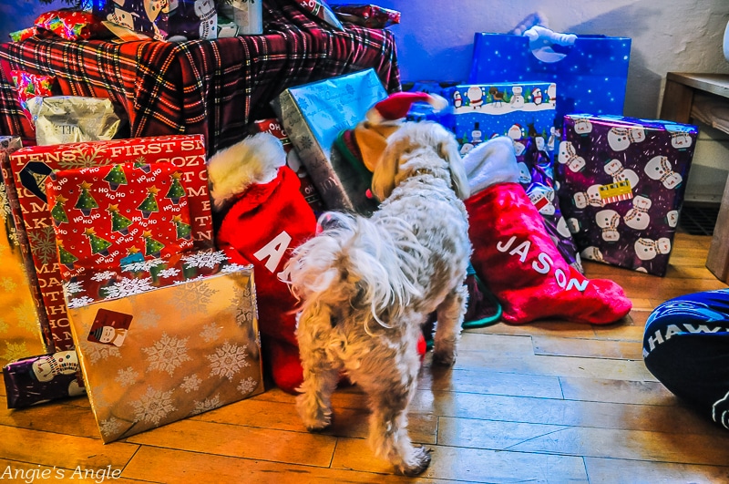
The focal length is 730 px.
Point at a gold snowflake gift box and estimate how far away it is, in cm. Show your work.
Pixel: (164, 339)
Edges: (82, 368), (255, 308)
Size in pixels = √((255 - 82)² + (368 - 308)²) = 183 px
True size ≈ 28.0 cm
Depth = focal length × true size / size in pixels = 730 × 28.0 / 183 = 111.7 cm
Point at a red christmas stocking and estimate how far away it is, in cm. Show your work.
Pixel: (264, 239)
Edges: (248, 139), (290, 392)
Size in pixels = √((290 - 248)² + (392 - 139)²) = 256 px
True size ≈ 43.0 cm
Depth = focal length × true size / size in pixels = 730 × 43.0 / 256 = 122.6 cm
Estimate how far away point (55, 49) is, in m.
1.331
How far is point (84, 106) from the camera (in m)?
1.267
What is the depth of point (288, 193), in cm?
124.0
